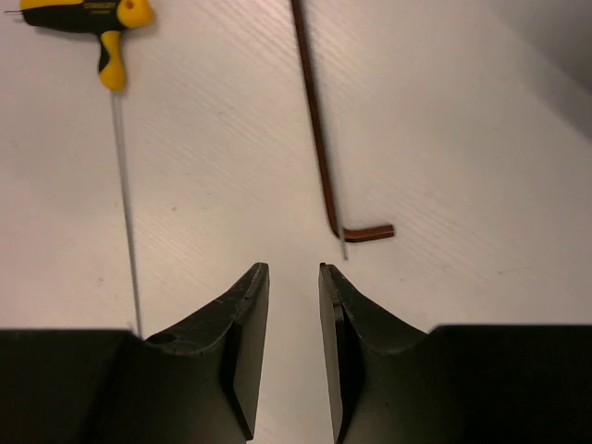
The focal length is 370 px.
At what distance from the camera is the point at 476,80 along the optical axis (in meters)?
0.216

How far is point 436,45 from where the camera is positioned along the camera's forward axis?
0.214 meters

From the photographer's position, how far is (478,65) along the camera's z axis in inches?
8.46

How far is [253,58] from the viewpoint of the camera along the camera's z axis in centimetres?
22.0

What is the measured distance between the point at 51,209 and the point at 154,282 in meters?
0.084

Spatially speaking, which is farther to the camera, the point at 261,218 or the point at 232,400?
the point at 261,218

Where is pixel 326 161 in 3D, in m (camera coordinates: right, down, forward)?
(0.021, -0.036, 0.225)

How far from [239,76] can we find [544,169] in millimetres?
196

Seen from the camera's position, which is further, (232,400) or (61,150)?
(61,150)

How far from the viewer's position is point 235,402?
7.4cm

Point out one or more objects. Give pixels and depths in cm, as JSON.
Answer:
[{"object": "long dark hex key", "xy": [314, 120], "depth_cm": 22.2}]

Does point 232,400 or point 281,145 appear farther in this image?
point 281,145

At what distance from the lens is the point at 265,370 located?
9.93 inches

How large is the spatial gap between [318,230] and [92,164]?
0.503 feet

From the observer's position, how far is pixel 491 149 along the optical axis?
22.2cm

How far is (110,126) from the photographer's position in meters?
0.231

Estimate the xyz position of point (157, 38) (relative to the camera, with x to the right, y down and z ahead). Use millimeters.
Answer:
(-83, -111, 221)

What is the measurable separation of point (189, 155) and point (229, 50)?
0.069 metres
